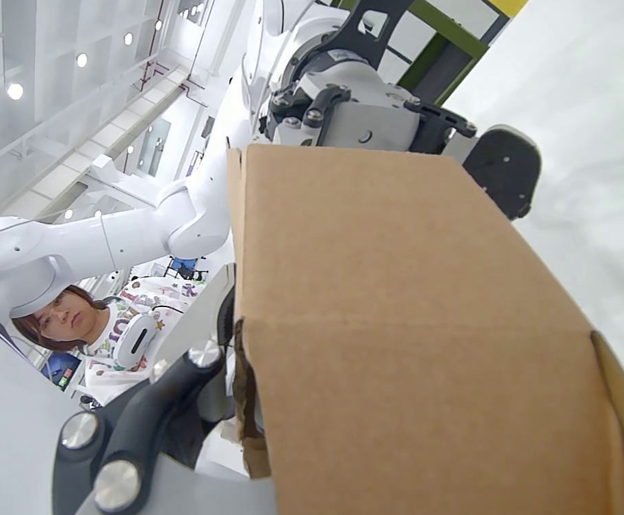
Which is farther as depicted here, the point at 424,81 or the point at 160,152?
the point at 160,152

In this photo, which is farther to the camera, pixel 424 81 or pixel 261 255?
pixel 424 81

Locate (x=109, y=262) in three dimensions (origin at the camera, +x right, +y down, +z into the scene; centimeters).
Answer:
(-30.4, 0.6, 44.5)

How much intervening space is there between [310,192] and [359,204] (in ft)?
0.050

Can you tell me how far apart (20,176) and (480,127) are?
625.4 centimetres

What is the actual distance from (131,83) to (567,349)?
300.66 inches

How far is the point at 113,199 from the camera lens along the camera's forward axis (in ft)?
17.384

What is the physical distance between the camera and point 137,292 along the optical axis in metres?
0.920

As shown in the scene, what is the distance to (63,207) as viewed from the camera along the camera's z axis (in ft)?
15.865

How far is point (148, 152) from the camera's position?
590.6 centimetres

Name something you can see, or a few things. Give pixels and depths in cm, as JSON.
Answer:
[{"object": "carton", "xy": [408, 325], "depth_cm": 7.1}]

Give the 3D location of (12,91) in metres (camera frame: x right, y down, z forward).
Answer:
(-4.019, -2.276, 3.612)

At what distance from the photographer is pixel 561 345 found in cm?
7.5

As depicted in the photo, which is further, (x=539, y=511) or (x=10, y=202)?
(x=10, y=202)

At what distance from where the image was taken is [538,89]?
34.2 centimetres

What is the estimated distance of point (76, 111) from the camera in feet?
16.047

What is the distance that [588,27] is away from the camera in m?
0.310

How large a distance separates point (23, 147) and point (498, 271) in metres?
6.272
